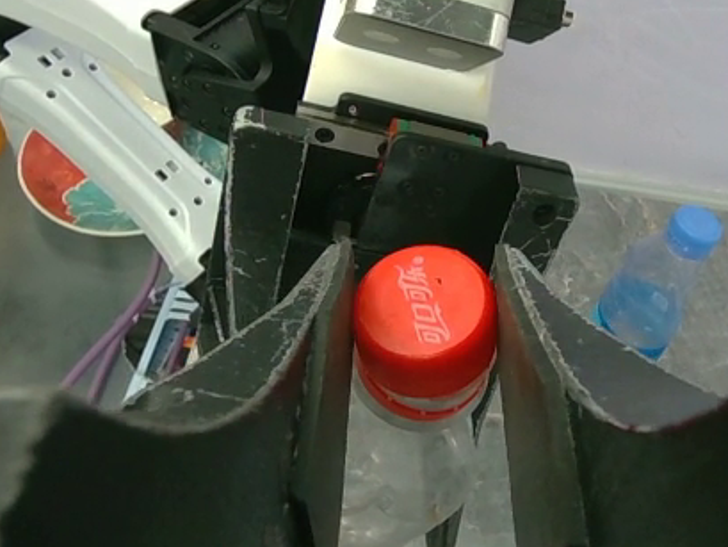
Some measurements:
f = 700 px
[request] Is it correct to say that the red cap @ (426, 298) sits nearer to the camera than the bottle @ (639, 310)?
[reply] Yes
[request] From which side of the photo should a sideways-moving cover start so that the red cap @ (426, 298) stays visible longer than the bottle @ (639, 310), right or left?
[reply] Right
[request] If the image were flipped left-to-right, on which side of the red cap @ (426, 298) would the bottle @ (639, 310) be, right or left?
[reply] Left
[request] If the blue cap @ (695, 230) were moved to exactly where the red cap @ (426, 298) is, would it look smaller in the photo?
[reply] No
